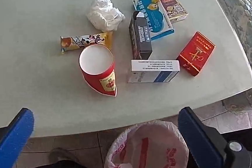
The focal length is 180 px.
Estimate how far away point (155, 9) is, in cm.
37.6
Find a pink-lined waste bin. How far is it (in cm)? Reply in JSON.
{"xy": [147, 159], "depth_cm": 65.5}
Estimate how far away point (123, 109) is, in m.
0.322
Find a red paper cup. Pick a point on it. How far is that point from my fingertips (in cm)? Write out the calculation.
Where the fingertips would meet: pixel (104, 105), depth ≈ 13.1 cm
Red paper cup: pixel (98, 70), depth ≈ 26.0 cm
Forward = object depth - fingertip depth = 26.0 - 13.1 = 12.9 cm
Right of the fingertips ≈ -0.9 cm
Down from the fingertips ≈ -1.7 cm
Straight-line distance = √(forward² + right² + down²) = √(12.9² + (-0.9)² + (-1.7)²) = 13.0 cm
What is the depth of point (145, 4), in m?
0.390
